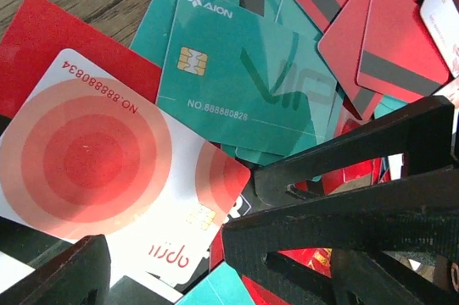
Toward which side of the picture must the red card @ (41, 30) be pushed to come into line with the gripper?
right

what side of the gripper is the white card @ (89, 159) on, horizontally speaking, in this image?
left

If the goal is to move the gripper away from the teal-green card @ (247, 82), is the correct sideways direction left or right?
left

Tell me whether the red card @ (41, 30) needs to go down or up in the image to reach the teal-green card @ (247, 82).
down

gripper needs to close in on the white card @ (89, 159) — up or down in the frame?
up

